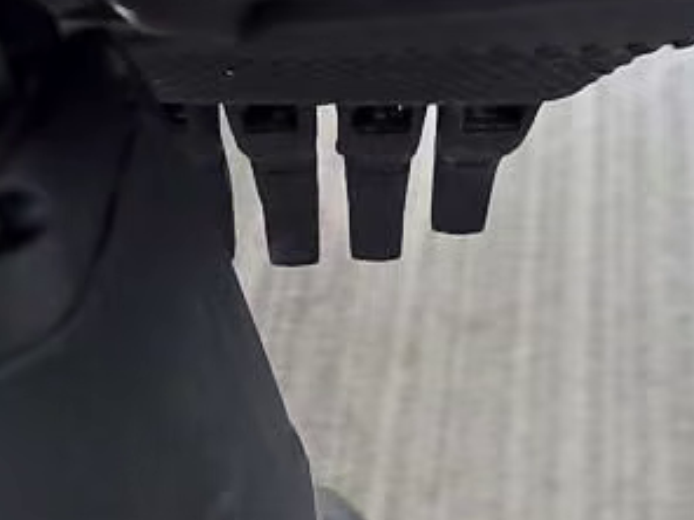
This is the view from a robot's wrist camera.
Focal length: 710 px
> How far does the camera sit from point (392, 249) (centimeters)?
17 cm.
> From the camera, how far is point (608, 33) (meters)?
0.07 m.
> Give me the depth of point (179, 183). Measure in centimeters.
7 cm.
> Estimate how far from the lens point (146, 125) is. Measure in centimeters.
6 cm.
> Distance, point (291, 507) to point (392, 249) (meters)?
0.09 m.
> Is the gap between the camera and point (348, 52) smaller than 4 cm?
No.
